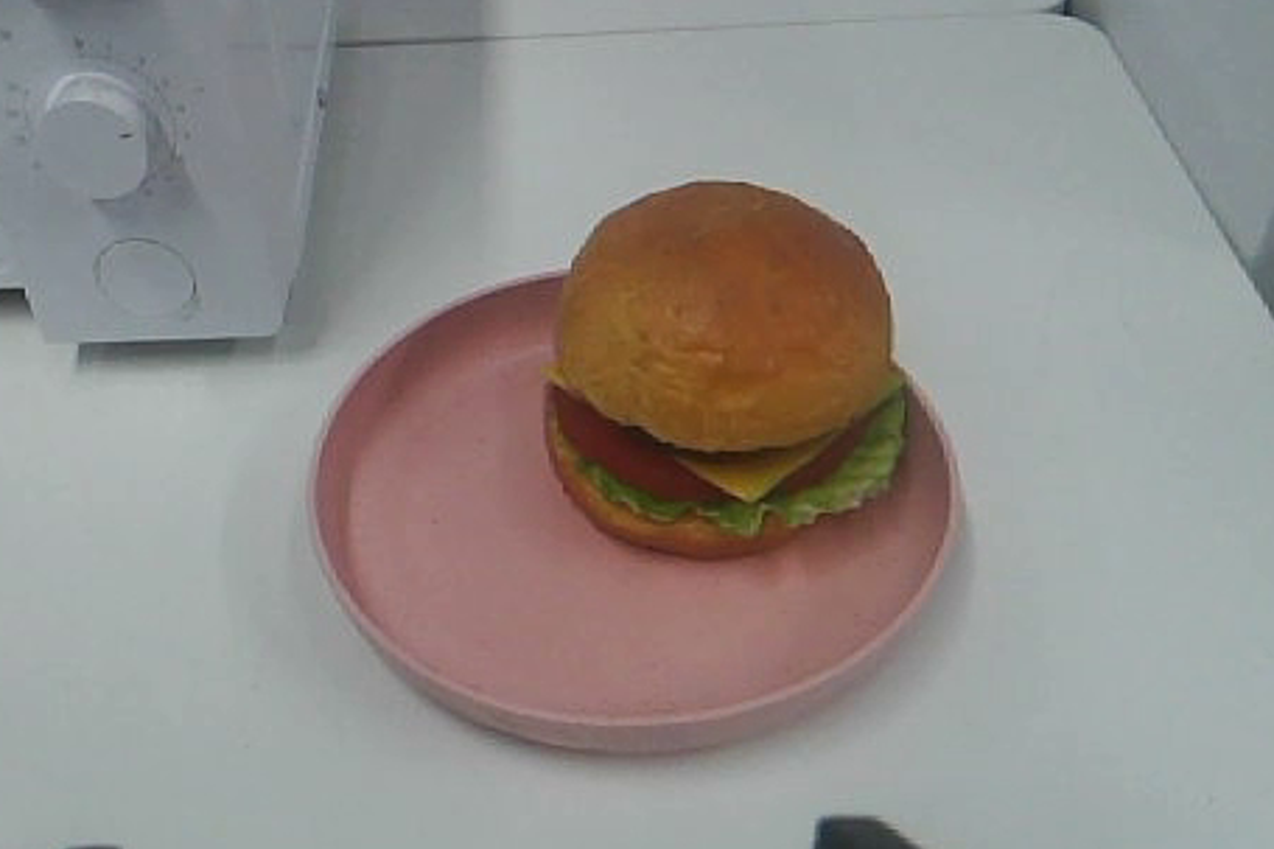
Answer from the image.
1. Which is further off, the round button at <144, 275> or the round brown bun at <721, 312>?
The round button
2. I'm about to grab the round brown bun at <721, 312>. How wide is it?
0.100 m
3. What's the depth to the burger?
0.410 m
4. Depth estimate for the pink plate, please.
0.447 m
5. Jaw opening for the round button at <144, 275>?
0.035 m
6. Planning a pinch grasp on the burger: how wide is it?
0.105 m
